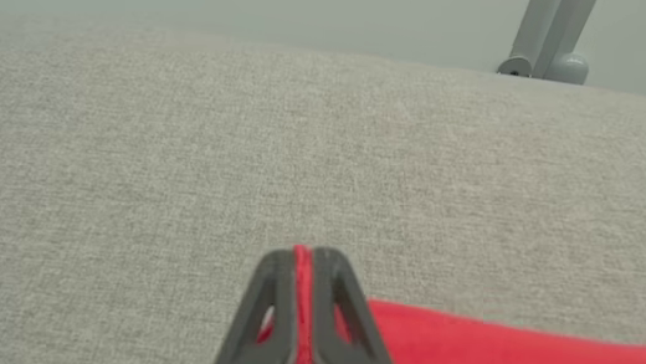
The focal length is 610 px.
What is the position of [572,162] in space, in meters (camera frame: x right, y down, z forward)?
(0.105, -0.008, 0.262)

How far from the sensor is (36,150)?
22.0cm

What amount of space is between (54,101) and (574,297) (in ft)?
0.695

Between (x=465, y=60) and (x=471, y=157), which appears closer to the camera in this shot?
(x=471, y=157)

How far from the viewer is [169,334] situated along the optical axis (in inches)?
6.47

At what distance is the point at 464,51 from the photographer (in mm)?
656

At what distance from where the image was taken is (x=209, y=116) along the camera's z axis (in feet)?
0.831

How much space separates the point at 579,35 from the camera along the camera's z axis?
0.652 meters

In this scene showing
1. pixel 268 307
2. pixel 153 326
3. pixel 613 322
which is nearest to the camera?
pixel 268 307

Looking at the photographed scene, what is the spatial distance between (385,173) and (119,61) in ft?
0.467

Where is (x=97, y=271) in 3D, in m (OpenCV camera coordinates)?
(-0.068, 0.027, 0.179)

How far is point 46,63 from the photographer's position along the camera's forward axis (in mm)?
277

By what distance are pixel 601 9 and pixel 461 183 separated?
494mm

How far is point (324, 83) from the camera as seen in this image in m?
0.298

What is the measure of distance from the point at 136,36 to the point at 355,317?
0.876 feet

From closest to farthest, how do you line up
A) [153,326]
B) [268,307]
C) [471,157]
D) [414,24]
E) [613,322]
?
1. [268,307]
2. [153,326]
3. [613,322]
4. [471,157]
5. [414,24]

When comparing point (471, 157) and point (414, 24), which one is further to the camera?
point (414, 24)

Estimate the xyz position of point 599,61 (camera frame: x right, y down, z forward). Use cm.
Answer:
(29.6, -12.9, 67.4)

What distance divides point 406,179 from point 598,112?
140 mm

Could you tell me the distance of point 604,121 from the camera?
30.6cm

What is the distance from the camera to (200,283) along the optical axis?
18.0 centimetres

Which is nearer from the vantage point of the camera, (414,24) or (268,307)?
(268,307)

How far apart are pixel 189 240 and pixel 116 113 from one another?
82 millimetres
